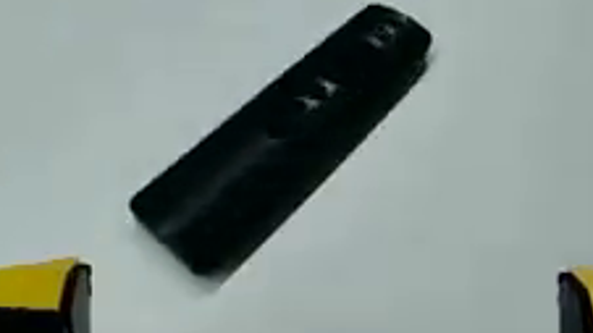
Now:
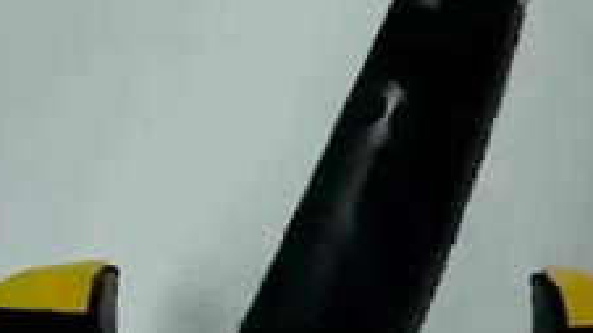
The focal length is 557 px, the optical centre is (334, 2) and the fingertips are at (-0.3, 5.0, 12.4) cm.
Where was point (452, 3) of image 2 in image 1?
[387, 45]
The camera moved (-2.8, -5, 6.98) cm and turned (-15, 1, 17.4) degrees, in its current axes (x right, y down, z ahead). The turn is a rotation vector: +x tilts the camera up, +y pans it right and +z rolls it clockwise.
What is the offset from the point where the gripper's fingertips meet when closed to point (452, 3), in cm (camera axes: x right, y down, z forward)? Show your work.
In image 1: (387, 45)
Lens distortion: small
Corrected for the turn = (387, 45) rotated by (15, -1, -17.4) degrees = (366, -117)
Disparity in y = -117 - 3 = -120 px
Pixels from centre = -117 - 2 = -119 px
Depth = (focal length × move down - pixels from centre × move ahead) / disparity = (557 × (-5) - (-119) × 6.98) / (-120) = (-2785 - (-830.62)) / (-120) = -1954.38 / (-120) = 16.3 cm
Right of the camera = (x - centre x) × depth / focal length = (452 - 334) × 16.3 / 557 = 3.5 cm
Down from the camera = (y - centre y) × depth / focal length = (3 - 2) × 16.3 / 557 = 0.0 cm
From the fingertips = (right, down, depth) - fingertips = (3.5, 0.0, 16.3) - (-0.3, 5.0, 12.4) = (3.8, -5.0, 3.9) cm
Between the fingers? no
